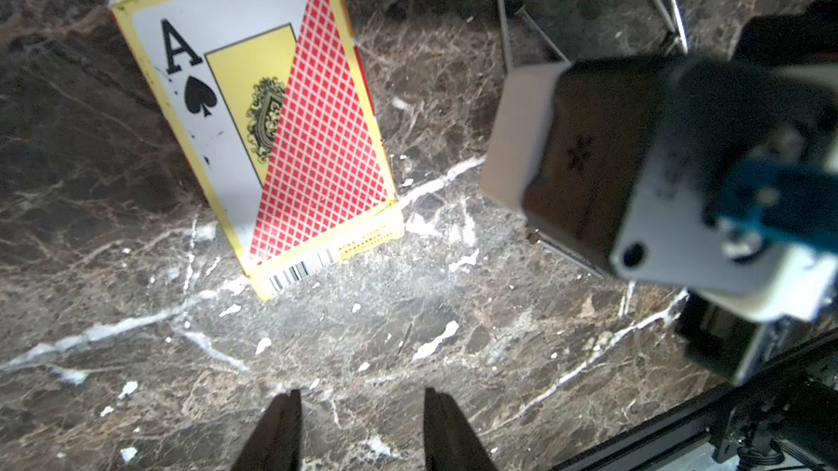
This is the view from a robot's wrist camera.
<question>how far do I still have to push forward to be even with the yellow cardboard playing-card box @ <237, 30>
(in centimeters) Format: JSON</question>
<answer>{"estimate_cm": 6.2}</answer>
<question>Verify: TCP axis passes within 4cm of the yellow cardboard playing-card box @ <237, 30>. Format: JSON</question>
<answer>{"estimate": false}</answer>
